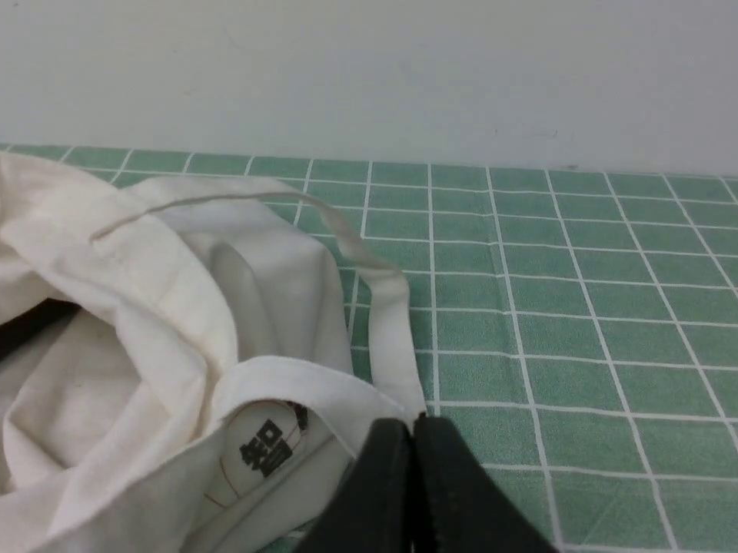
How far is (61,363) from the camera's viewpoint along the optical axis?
0.35 meters

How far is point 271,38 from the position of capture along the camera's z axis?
1.728 ft

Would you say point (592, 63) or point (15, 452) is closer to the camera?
point (15, 452)

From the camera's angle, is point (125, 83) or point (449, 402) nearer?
point (449, 402)

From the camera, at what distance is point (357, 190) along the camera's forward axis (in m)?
0.55

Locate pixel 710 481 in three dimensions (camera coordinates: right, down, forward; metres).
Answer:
(0.047, 0.028, 0.096)

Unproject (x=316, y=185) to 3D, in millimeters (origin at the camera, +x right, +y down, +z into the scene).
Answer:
(-42, -73, 556)

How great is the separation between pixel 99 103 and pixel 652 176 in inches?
18.47

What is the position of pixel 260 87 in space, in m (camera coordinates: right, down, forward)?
(-0.086, -0.149, 0.554)

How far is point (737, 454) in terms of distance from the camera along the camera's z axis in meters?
0.36

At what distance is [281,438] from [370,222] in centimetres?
28.2

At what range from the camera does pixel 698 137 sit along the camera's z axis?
1.922ft

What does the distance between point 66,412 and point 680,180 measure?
521mm

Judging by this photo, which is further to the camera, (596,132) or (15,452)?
(596,132)

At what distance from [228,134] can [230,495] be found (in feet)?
1.29

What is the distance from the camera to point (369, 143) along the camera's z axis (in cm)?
59.0

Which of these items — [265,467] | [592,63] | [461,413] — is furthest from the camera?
[592,63]

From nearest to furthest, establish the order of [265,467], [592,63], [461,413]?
[265,467] → [461,413] → [592,63]

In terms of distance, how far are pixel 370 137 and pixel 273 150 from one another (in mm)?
83

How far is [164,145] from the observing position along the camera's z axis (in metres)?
0.59

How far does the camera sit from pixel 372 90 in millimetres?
557

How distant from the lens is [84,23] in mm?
519
